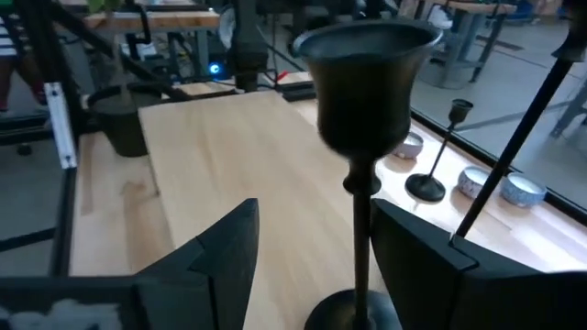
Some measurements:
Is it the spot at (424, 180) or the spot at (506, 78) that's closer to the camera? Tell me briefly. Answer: The spot at (424, 180), I think.
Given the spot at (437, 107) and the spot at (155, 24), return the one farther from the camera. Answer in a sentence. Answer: It would be the spot at (437, 107).
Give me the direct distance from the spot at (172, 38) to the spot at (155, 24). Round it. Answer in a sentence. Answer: That's roughly 1.3 m.
